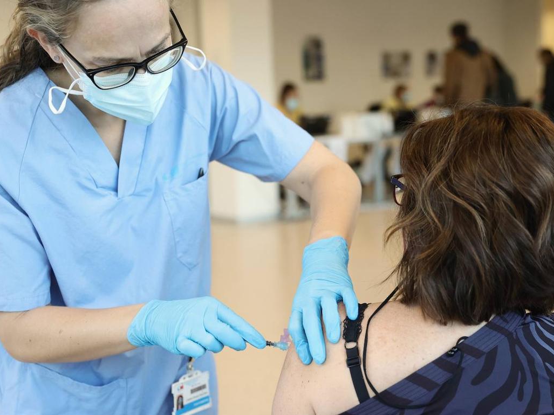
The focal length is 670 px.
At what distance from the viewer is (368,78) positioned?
10.2m

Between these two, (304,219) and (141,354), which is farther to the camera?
(304,219)

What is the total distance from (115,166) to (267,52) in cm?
515

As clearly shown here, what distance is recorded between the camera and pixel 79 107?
1.21m

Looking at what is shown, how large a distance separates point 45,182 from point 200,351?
38 centimetres

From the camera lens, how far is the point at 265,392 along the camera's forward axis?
270 centimetres

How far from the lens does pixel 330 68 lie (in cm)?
984

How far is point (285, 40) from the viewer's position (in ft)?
31.1

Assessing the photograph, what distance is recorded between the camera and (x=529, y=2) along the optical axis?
36.0ft

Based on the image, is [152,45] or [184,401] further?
[184,401]

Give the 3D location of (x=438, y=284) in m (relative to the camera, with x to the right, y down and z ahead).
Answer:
(0.23, 0.11, 0.94)

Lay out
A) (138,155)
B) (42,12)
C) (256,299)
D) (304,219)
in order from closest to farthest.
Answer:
(42,12) < (138,155) < (256,299) < (304,219)

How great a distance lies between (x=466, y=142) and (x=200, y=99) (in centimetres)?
58

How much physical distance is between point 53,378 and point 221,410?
152 centimetres

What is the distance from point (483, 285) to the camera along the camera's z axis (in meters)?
0.92

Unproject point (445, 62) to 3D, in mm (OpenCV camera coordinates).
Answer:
(1729, -1488, 6842)

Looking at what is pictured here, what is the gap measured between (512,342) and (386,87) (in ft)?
31.9

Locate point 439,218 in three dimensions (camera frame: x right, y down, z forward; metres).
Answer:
(0.23, 0.02, 0.94)

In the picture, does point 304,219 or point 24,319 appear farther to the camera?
point 304,219

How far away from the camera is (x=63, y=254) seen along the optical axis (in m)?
1.11

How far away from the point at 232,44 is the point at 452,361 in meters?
5.35

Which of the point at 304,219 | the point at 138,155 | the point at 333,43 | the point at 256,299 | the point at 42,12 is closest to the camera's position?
the point at 42,12

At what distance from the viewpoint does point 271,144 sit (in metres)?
1.39
